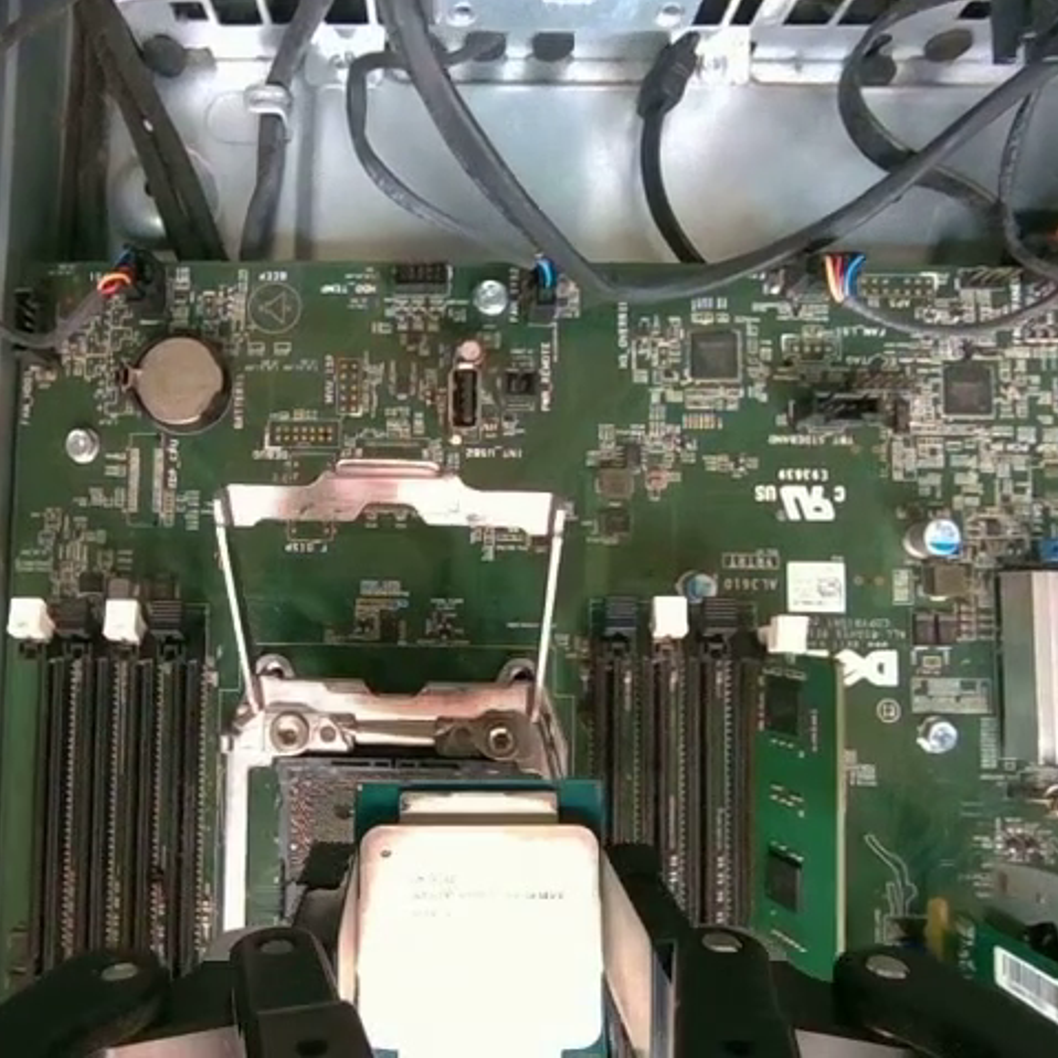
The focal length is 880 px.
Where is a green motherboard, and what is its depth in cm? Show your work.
Position in the image: (813, 482)
Endpoints: (14, 628), (1034, 628)
Size in pixels = 1034 − 14 = 1020 px
Real size ≈ 21.7 cm
Distance = focal length × real size / size in pixels = 880 × 21.7 / 1020 = 18.7 cm
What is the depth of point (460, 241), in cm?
21.8
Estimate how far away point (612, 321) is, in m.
0.20
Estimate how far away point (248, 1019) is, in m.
0.09
